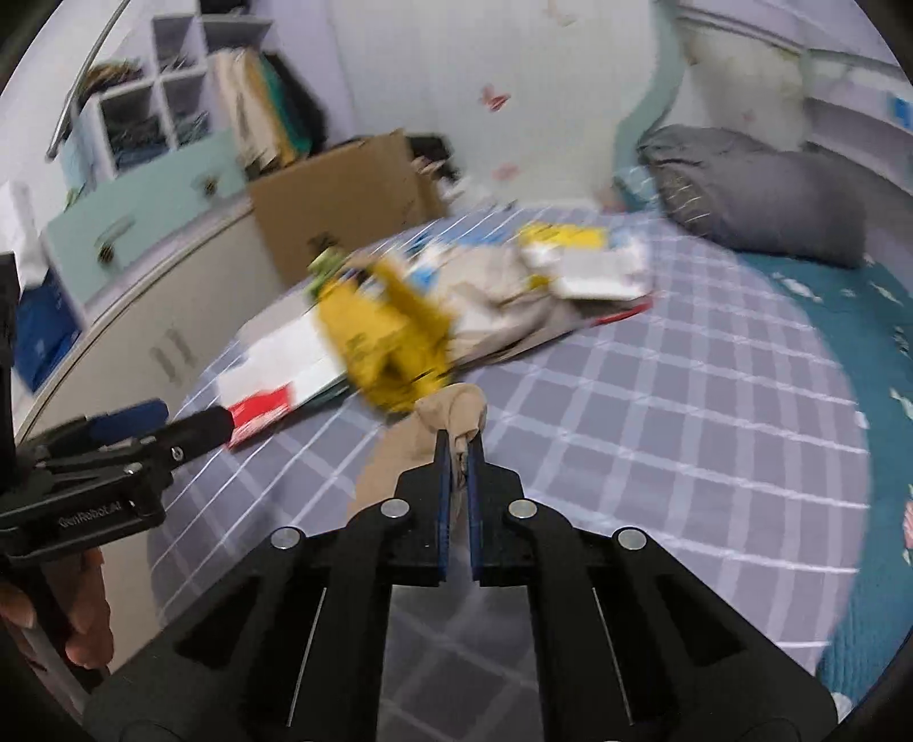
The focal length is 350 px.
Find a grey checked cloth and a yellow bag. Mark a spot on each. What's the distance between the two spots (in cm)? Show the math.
Grey checked cloth: at (702, 421), depth ≈ 15.4 cm
Yellow bag: at (391, 341), depth ≈ 17.0 cm
Gap in the image plane ≈ 16.9 cm
Depth gap = 17.0 - 15.4 = 1.6 cm
Straight-line distance = √(gap in the image plane² + depth gap²) = √(16.9² + 1.6²) = 17.0 cm
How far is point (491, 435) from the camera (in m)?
0.18
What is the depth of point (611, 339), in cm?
21.9
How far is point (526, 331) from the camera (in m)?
0.21
